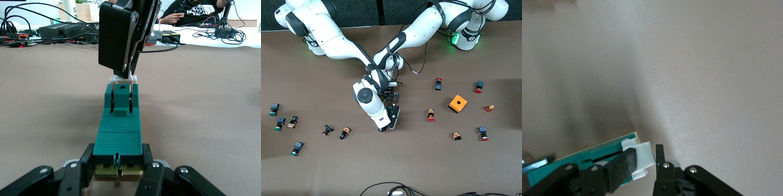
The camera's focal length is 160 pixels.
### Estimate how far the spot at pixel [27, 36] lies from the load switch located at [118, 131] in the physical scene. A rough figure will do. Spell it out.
seventy-four centimetres

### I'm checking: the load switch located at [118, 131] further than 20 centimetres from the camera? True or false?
false

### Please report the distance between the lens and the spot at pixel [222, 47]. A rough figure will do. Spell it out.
fifty-eight centimetres

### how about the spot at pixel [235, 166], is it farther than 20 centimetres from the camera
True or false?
false

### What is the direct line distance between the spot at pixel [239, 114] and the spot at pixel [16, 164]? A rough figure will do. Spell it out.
twenty-nine centimetres

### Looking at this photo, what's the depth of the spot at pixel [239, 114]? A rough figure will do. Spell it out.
twenty-three centimetres

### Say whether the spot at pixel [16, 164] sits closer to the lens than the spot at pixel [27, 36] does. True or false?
true

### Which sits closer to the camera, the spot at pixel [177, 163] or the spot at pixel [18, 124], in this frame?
the spot at pixel [177, 163]

